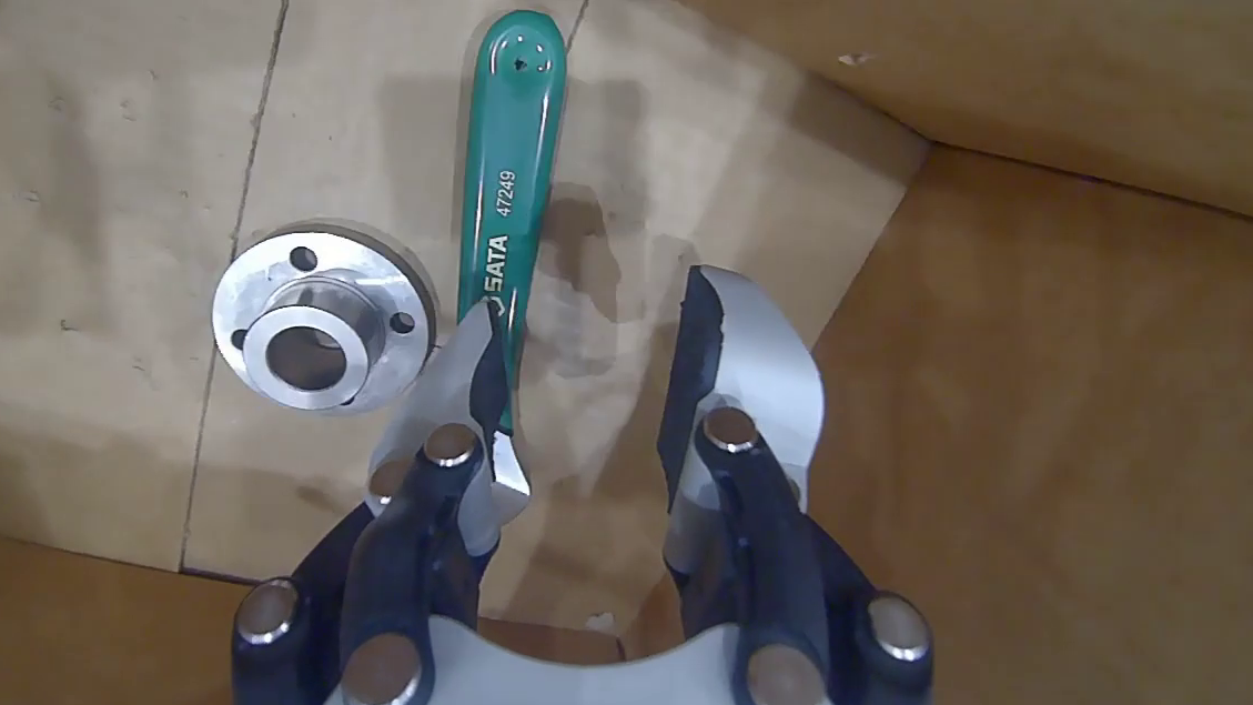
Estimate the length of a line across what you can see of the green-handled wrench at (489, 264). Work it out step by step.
Physical span ≈ 1.9 cm
Endpoints: (460, 262), (534, 269)
Span in pixels = √((534 − 460)² + (269 − 262)²) = 74 px
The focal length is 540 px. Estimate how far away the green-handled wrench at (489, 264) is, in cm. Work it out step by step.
Distance from the camera = focal length × physical span / span in pixels = 540 × 1.9 / 74 = 13.9 cm
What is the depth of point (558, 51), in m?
0.124
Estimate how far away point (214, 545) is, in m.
0.173
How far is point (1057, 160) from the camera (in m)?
0.112
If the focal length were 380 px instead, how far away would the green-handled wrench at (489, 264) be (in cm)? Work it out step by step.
Distance from the camera = focal length × physical span / span in pixels = 380 × 1.9 / 74 = 9.8 cm
